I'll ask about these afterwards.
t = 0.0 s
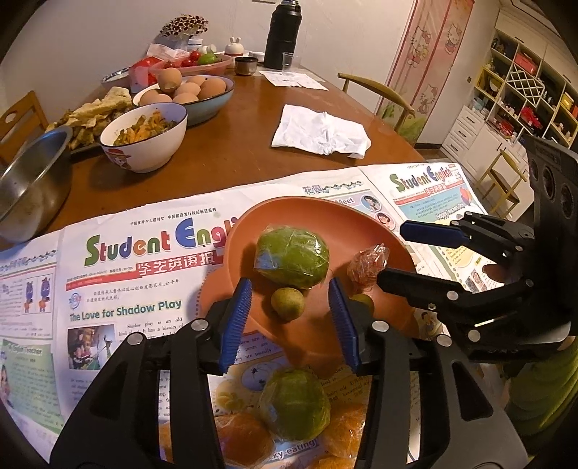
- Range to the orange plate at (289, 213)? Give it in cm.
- 19.6 centimetres
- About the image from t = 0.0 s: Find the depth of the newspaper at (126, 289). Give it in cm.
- 14.0 centimetres
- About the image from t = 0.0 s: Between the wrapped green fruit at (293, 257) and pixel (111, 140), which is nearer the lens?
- the wrapped green fruit at (293, 257)
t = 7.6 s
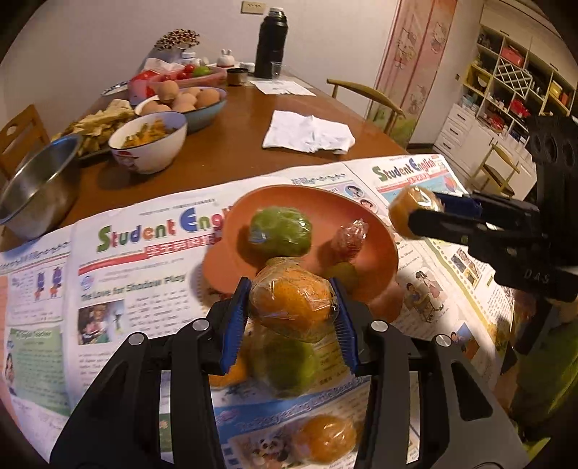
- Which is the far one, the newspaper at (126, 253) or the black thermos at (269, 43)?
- the black thermos
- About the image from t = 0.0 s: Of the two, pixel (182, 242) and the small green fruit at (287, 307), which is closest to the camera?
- the small green fruit at (287, 307)
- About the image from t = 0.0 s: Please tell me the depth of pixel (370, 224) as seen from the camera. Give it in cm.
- 19.9 centimetres
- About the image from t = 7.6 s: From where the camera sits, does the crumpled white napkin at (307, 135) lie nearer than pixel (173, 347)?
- nope
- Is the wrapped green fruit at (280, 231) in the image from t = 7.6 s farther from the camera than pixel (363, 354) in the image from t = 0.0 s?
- yep
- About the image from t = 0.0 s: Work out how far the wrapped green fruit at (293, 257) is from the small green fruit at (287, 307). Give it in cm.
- 3.4 centimetres
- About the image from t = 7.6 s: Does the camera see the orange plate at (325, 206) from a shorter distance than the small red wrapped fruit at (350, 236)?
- nope
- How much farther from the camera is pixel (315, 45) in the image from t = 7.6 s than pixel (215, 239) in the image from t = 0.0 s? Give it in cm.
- 76.2 centimetres
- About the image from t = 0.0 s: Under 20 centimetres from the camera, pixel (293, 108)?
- nope
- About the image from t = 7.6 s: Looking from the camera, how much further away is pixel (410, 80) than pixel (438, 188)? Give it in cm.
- 107.6 centimetres
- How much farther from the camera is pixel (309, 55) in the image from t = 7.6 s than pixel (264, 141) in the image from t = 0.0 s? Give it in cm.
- 68.9 centimetres
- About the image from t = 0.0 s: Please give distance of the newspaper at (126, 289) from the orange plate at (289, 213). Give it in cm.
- 15.5 centimetres
